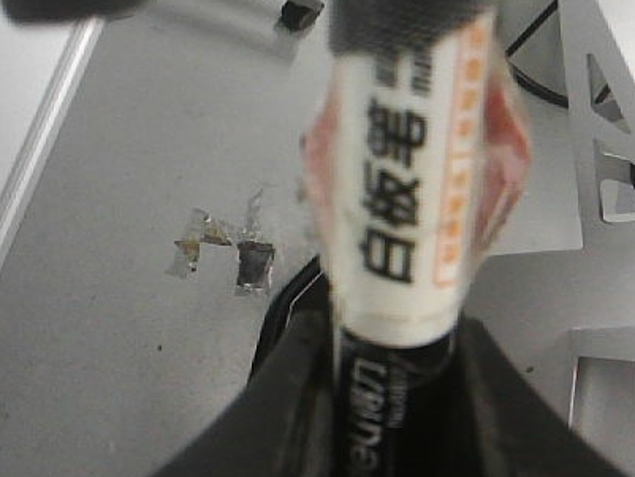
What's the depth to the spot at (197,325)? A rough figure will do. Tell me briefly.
The spot at (197,325) lies at roughly 1.11 metres from the camera.
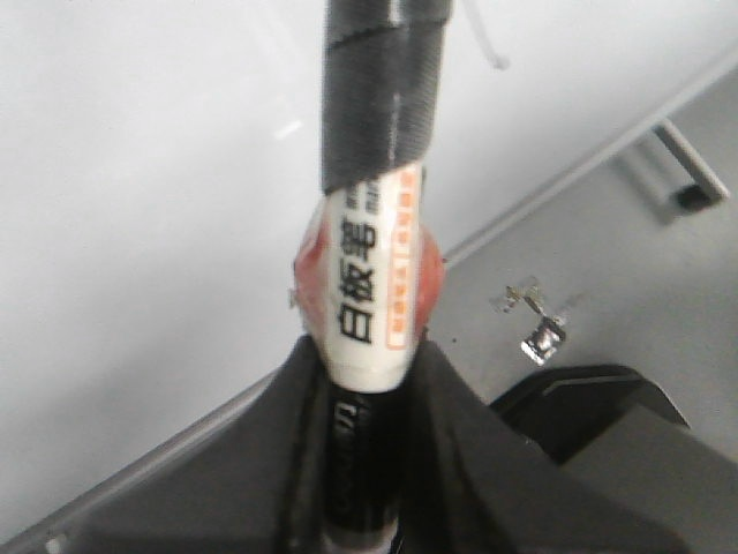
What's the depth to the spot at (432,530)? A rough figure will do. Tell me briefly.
The spot at (432,530) lies at roughly 0.08 metres from the camera.
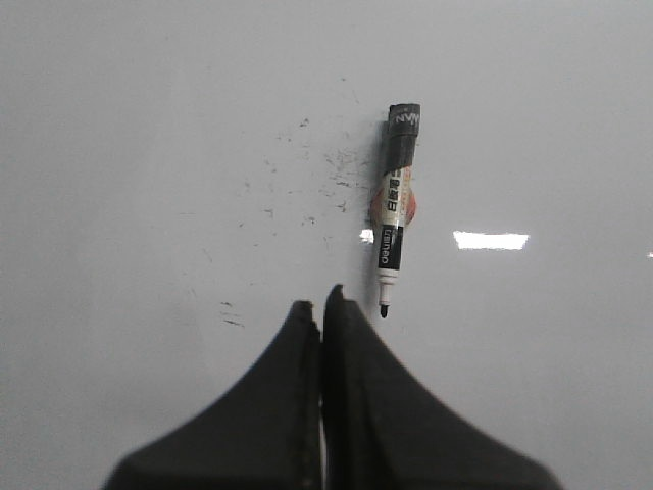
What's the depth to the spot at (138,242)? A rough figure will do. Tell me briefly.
The spot at (138,242) lies at roughly 0.35 metres from the camera.
